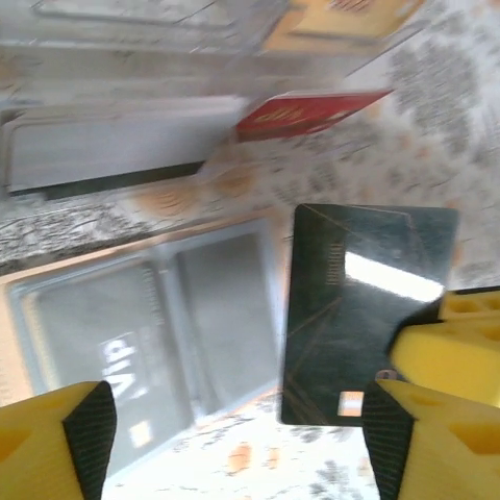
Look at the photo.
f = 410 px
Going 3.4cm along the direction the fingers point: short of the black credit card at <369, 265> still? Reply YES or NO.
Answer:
YES
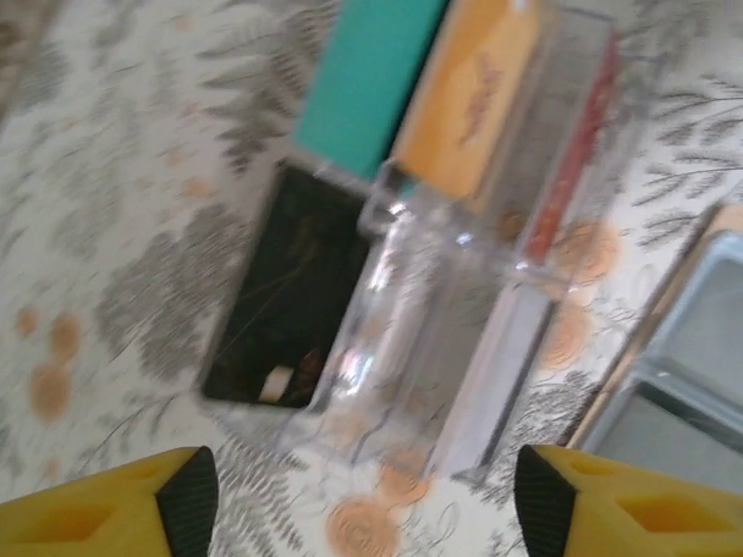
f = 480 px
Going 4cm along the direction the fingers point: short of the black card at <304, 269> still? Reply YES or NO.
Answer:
YES
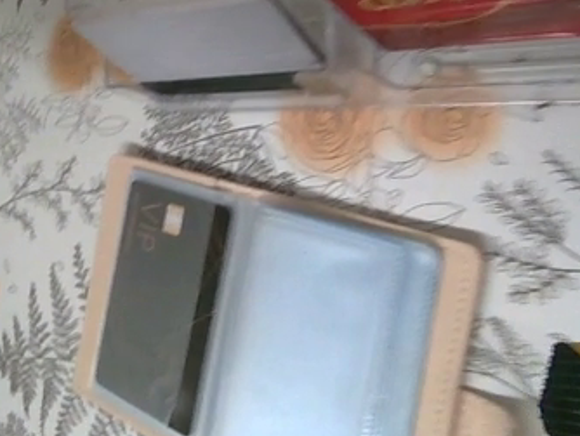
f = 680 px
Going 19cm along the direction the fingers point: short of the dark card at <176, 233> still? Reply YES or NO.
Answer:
NO
